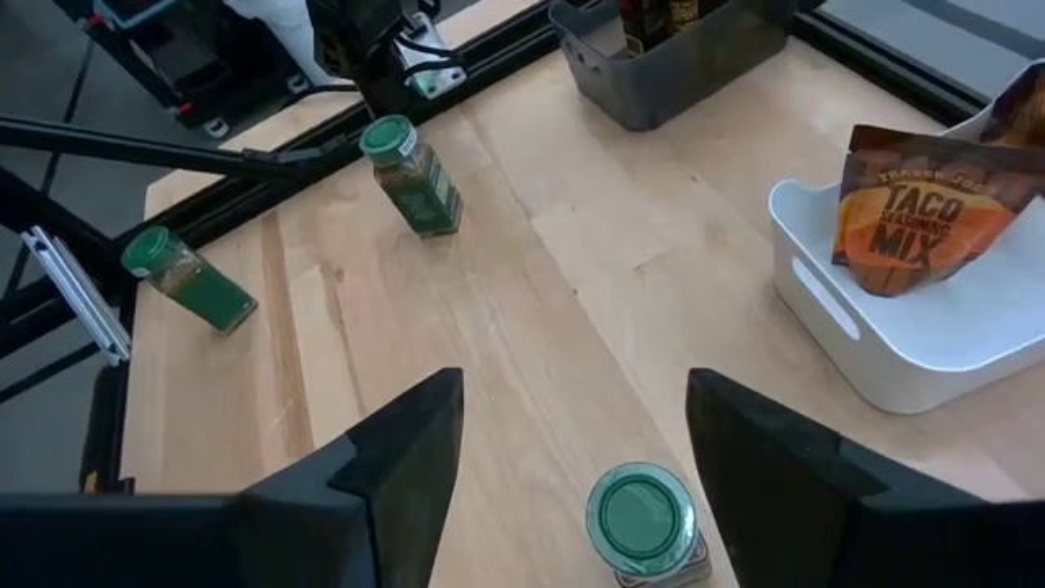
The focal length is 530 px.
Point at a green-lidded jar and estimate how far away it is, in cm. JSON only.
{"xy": [157, 258], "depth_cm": 42.9}
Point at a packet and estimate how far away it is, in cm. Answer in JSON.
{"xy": [938, 190], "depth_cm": 25.9}
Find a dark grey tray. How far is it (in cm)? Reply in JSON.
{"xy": [644, 89], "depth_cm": 43.8}
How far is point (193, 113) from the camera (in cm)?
238.5
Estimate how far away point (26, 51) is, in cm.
373.0
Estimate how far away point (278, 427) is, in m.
0.43
